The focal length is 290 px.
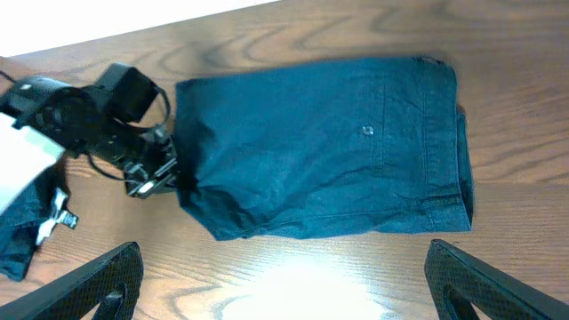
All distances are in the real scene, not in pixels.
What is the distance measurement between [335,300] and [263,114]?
1.026 feet

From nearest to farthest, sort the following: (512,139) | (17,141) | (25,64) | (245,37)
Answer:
(17,141) < (512,139) < (245,37) < (25,64)

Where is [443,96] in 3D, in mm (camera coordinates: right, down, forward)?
(228, -88, 404)

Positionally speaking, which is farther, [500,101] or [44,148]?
[500,101]

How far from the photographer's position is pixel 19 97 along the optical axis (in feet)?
1.009

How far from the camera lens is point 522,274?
354 millimetres

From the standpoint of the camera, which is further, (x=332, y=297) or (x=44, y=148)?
(x=332, y=297)

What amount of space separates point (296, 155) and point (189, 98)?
25.6 centimetres

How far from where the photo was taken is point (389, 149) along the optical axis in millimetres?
411

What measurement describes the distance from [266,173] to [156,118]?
0.291m

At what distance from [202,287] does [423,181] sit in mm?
395

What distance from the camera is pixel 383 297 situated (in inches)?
15.76

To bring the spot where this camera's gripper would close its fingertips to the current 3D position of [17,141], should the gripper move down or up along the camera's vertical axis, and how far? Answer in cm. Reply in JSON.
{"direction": "up", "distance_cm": 5.2}

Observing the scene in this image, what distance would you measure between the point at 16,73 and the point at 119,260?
1043 millimetres

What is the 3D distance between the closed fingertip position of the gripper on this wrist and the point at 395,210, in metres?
0.344

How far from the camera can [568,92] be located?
373 millimetres

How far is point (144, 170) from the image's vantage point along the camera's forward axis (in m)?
0.429

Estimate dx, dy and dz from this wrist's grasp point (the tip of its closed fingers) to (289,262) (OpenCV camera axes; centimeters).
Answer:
(1.2, 12.9, 35.9)

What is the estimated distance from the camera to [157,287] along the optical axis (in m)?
0.525

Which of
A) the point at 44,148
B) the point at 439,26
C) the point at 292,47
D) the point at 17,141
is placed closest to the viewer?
the point at 17,141

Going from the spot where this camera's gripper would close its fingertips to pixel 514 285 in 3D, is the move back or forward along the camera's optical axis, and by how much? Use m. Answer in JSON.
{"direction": "back", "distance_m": 0.029}

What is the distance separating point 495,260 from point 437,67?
0.896 ft

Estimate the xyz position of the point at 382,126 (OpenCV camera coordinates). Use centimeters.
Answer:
(14.7, -4.6, 42.0)

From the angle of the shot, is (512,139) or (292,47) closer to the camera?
(512,139)

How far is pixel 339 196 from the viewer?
1.383 ft

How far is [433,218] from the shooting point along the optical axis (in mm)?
385

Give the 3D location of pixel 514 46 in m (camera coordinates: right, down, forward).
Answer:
(0.329, -0.158, 0.404)
